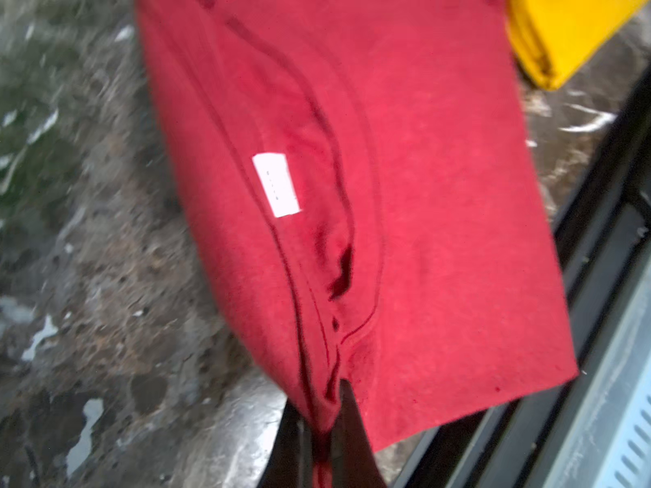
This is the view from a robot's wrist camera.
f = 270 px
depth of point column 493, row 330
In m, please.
Approx. 0.152 metres
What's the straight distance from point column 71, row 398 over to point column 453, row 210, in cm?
Approx. 19.8 centimetres
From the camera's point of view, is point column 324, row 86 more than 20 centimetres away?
No
